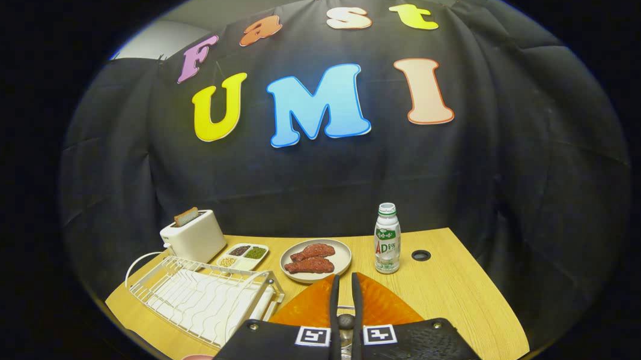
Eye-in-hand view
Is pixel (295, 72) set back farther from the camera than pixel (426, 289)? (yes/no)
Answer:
yes
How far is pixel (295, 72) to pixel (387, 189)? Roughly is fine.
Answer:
59 centimeters
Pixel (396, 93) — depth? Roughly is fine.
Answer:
56 centimeters
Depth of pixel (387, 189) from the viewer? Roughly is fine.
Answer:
61 centimeters
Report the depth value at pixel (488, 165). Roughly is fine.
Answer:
52 centimeters
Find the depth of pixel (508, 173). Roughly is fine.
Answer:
45 centimeters
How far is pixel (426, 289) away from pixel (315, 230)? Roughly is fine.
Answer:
46 centimeters
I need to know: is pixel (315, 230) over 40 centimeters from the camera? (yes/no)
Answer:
yes
